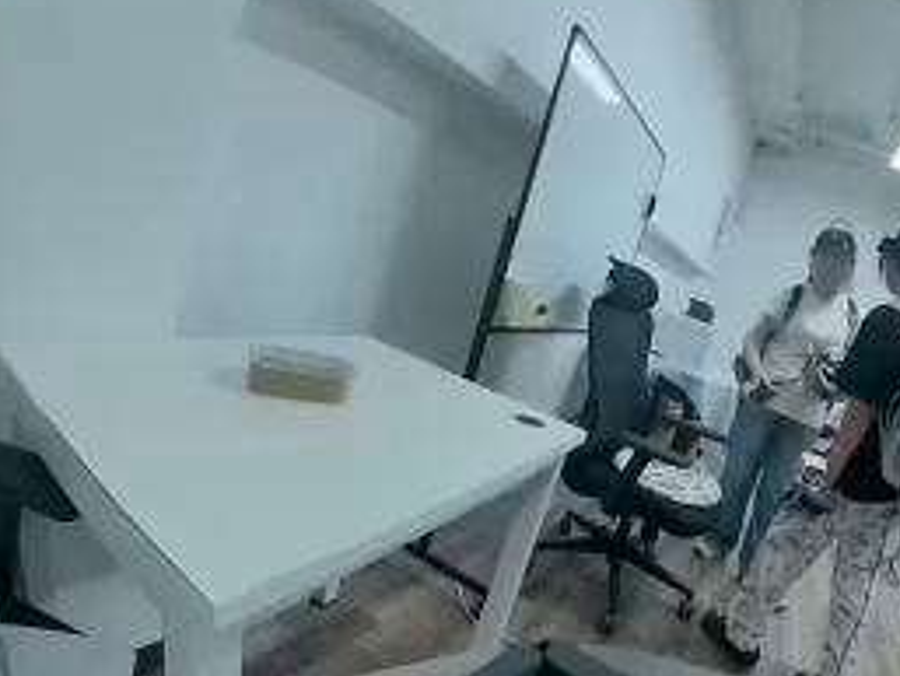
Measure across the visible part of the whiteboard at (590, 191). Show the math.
Actual span: about 85.9 cm
Endpoints: (552, 327), (620, 88)
Span in the image = sqrt((620 - 552)^2 + (327 - 88)^2) = 248 px
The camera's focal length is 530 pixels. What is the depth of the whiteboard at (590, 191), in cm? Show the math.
Distance from the camera = focal length * actual span / span in the image = 530 * 85.9 / 248 = 183.6 cm
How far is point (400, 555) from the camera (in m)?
1.681
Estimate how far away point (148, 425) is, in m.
0.523
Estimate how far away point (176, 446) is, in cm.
50.5
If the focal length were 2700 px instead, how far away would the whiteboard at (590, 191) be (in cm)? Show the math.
Distance from the camera = focal length * actual span / span in the image = 2700 * 85.9 / 248 = 935.2 cm
